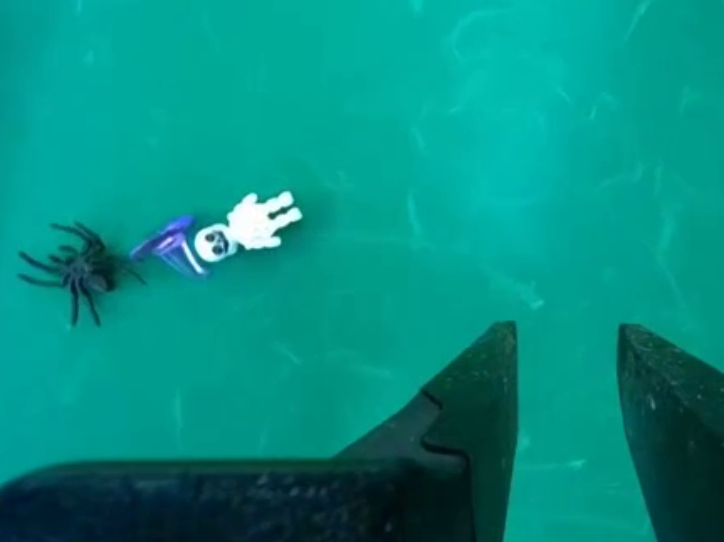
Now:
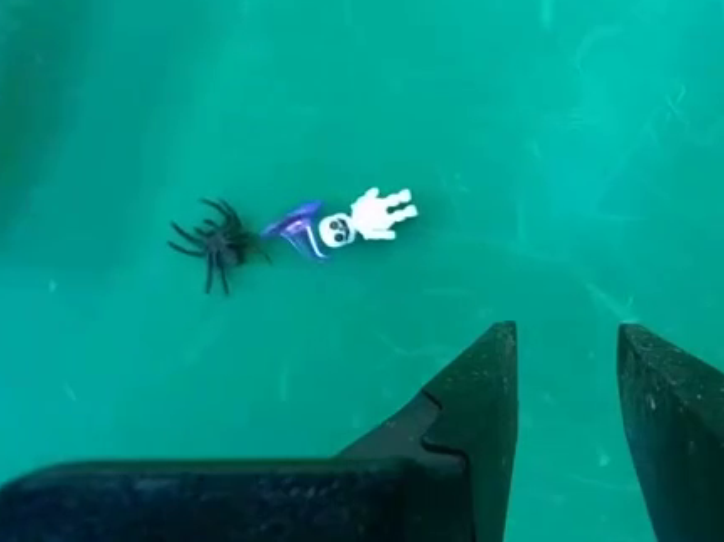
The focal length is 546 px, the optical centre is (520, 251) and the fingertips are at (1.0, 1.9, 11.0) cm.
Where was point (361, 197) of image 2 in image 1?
[238, 205]
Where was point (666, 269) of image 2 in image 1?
[566, 249]
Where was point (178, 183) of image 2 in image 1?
[22, 209]
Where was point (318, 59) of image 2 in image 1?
[169, 61]
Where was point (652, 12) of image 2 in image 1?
out of view
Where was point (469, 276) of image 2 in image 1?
[365, 276]
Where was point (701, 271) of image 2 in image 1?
[601, 246]
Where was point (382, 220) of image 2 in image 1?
[263, 227]
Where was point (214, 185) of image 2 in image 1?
[64, 207]
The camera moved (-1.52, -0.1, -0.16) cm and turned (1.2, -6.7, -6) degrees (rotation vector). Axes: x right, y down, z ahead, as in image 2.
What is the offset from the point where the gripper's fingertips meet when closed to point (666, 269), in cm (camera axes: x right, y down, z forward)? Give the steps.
Match in image 1: (566, 249)
Lens distortion: small
Without the rotation = (566, 249) rotated by (-1.2, 6.7, 6) degrees = (630, 269)
Disparity in x = 630 − 666 = -36 px
Pixels from centre = 630 − 520 = 110 px
Depth = (focal length × move right − pixels from centre × move ahead) / disparity = (546 × (-1.52) − 110 × (-0.16)) / (-36) = (-829.92 − (-17.6)) / (-36) = -812.32 / (-36) = 22.6 cm
Right of the camera = (x − centre x) × depth / focal length = (666 − 520) × 22.6 / 546 = 6.0 cm
Down from the camera = (y − centre y) × depth / focal length = (269 − 251) × 22.6 / 546 = 0.7 cm
From the fingertips = (right, down, depth) − fingertips = (6.0, 0.7, 22.6) − (1.0, 1.9, 11.0) = (5.0, -1.2, 11.6) cm
Between the fingers? no
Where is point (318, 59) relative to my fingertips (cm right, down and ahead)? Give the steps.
Match in image 1: (169, 61)
Lens distortion: small
Without the rotation = (169, 61) rotated by (-1.2, 6.7, 6) degrees = (274, 55)
Disparity in x = 274 − 318 = -44 px
Pixels from centre = 274 − 520 = -246 px
Depth = (focal length × move right − pixels from centre × move ahead) / disparity = (546 × (-1.52) − (-246) × (-0.16)) / (-44) = (-829.92 − 39.36) / (-44) = -869.28 / (-44) = 19.8 cm
Right of the camera = (x − centre x) × depth / focal length = (318 − 520) × 19.8 / 546 = -7.3 cm
Down from the camera = (y − centre y) × depth / focal length = (59 − 251) × 19.8 / 546 = -7.0 cm
From the fingertips = (right, down, depth) − fingertips = (-7.3, -7.0, 19.8) − (1.0, 1.9, 11.0) = (-8.3, -8.9, 8.8) cm
Between the fingers? no
